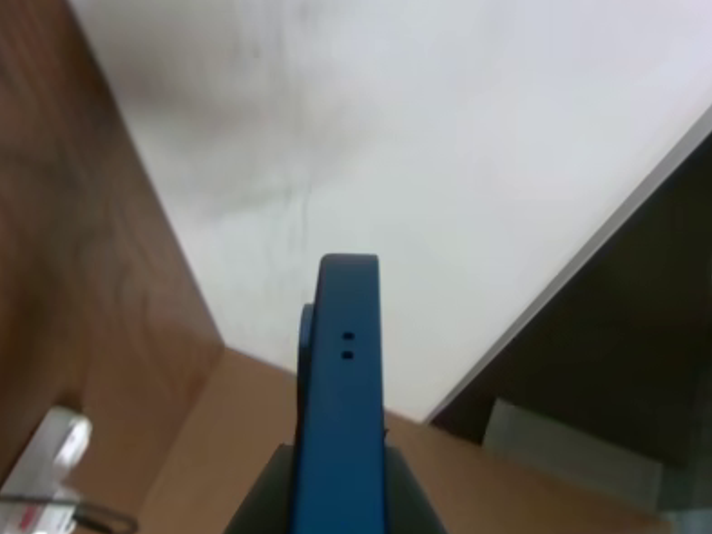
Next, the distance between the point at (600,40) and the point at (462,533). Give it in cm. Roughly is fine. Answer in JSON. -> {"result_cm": 78}
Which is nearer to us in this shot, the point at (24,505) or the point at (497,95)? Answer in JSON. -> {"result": "point at (497,95)"}
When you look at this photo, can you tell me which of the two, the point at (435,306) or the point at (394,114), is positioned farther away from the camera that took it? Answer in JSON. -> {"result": "point at (435,306)"}
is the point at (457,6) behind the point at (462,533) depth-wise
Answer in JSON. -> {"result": false}
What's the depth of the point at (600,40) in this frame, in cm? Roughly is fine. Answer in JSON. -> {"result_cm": 25}
